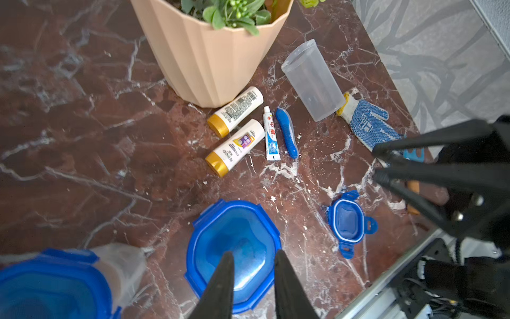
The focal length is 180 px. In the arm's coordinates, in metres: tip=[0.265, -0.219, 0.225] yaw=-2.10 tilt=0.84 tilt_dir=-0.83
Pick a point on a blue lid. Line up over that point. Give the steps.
Blue lid: at (234, 226)
Going straight down, the gripper lands at: (229, 245)
Offset right in the image ≈ 0.004 m
Offset up in the image ≈ 0.015 m
Image right, in the arm's axes = (cos(yaw), sin(yaw)) = (cos(-2.10), sin(-2.10)) = (-0.505, -0.863)
Image up, in the arm's axes = (-sin(yaw), cos(yaw)) = (0.863, -0.505)
Move = offset right × image right + offset up × image up = 0.004 × (-0.505, -0.863) + 0.015 × (0.863, -0.505) = (0.011, -0.011) m
Goal = tip + move = (0.265, -0.219) + (0.011, -0.011) = (0.276, -0.230) m
Length of the move = √(0.011² + (-0.011)²) = 0.016 m
Lined up before the move (within 0.02 m)? 0.016 < 0.02, so yes
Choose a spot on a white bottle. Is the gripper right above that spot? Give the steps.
White bottle: at (225, 118)
Going straight down, the gripper lands at: (229, 245)
Offset right in the image ≈ 0.009 m (as if seen from straight overhead; perspective puts the point's pixel left of the landing spot)
Offset up in the image ≈ 0.184 m
Image right, in the arm's axes = (cos(yaw), sin(yaw)) = (cos(-2.10), sin(-2.10)) = (-0.505, -0.863)
Image up, in the arm's axes = (-sin(yaw), cos(yaw)) = (0.863, -0.505)
Move = offset right × image right + offset up × image up = 0.009 × (-0.505, -0.863) + 0.184 × (0.863, -0.505) = (0.154, -0.101) m
Goal = tip + move = (0.265, -0.219) + (0.154, -0.101) = (0.419, -0.320) m
Length of the move = √(0.154² + (-0.101)²) = 0.184 m
Lined up (within 0.02 m)? 0.184 ≥ 0.02, so no
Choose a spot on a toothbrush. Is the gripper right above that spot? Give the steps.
Toothbrush: at (282, 115)
Going straight down, the gripper lands at: (229, 245)
Offset right in the image ≈ 0.127 m
Offset up in the image ≈ 0.216 m
Image right, in the arm's axes = (cos(yaw), sin(yaw)) = (cos(-2.10), sin(-2.10)) = (-0.505, -0.863)
Image up, in the arm's axes = (-sin(yaw), cos(yaw)) = (0.863, -0.505)
Move = offset right × image right + offset up × image up = 0.127 × (-0.505, -0.863) + 0.216 × (0.863, -0.505) = (0.122, -0.219) m
Goal = tip + move = (0.265, -0.219) + (0.122, -0.219) = (0.387, -0.438) m
Length of the move = √(0.122² + (-0.219)²) = 0.251 m
Lined up (within 0.02 m)? 0.251 ≥ 0.02, so no
